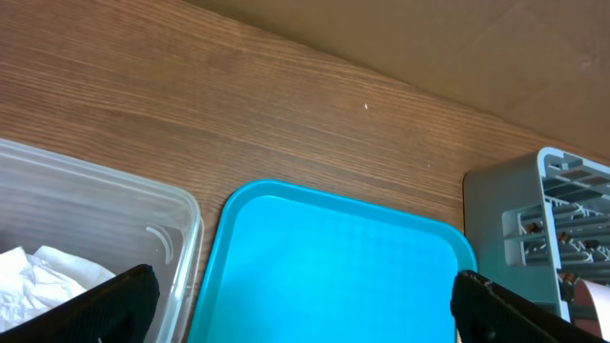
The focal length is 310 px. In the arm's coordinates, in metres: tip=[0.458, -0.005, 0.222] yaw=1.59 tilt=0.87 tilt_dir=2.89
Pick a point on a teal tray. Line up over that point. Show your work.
Teal tray: at (334, 267)
Spot straight below the gripper: (231, 287)
Offset right in the picture ≈ 0.105 m
Offset up in the picture ≈ 0.022 m
Picture right, in the arm's axes = (cos(yaw), sin(yaw)) = (cos(1.59), sin(1.59)) = (-0.019, 1.000)
Picture up, in the arm's axes = (-sin(yaw), cos(yaw)) = (-1.000, -0.019)
Move = offset right · picture right + offset up · picture up = 0.105 · (-0.019, 1.000) + 0.022 · (-1.000, -0.019) = (-0.024, 0.105) m
Target = tip + move = (0.458, -0.005) + (-0.024, 0.105) = (0.434, 0.100) m
Length of the move = √((-0.024)² + 0.105²) = 0.108 m
Already lined up (within 0.02 m)? 0.108 ≥ 0.02, so no
